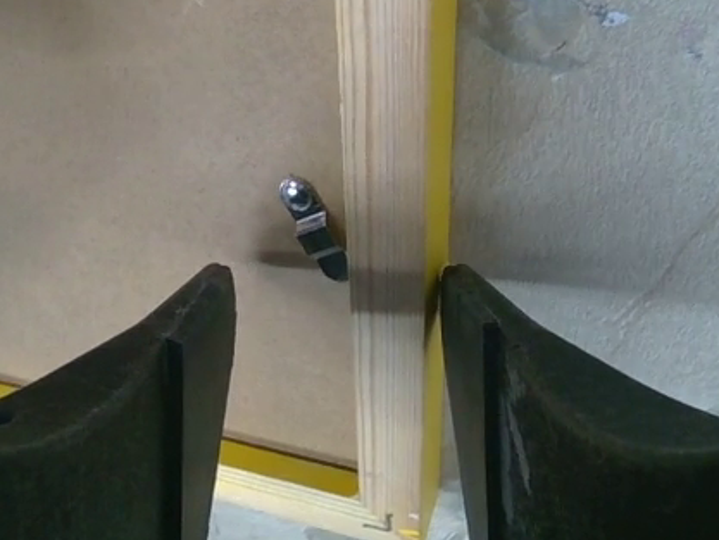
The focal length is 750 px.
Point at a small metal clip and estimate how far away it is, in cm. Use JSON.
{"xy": [311, 223], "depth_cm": 14.9}
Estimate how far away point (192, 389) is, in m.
0.10
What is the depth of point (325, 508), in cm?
18.2
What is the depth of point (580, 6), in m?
0.12
